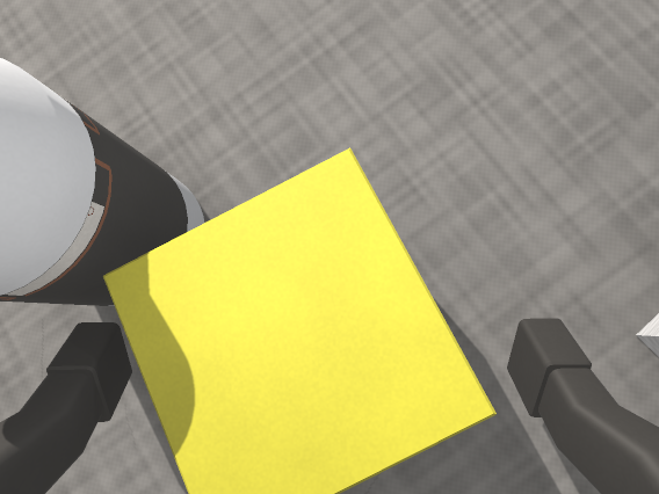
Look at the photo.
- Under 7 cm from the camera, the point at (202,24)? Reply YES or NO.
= NO.
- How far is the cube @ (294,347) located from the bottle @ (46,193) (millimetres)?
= 51
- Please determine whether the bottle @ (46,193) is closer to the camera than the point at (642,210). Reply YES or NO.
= YES.
